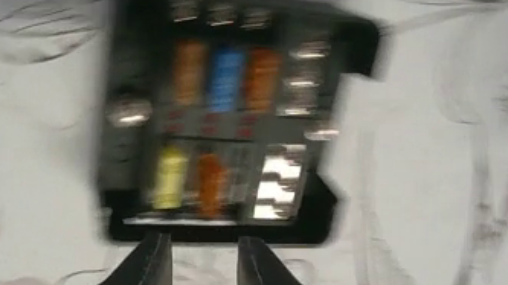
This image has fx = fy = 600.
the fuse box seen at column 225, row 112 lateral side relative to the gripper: right
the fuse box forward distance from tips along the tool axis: 6.0 centimetres
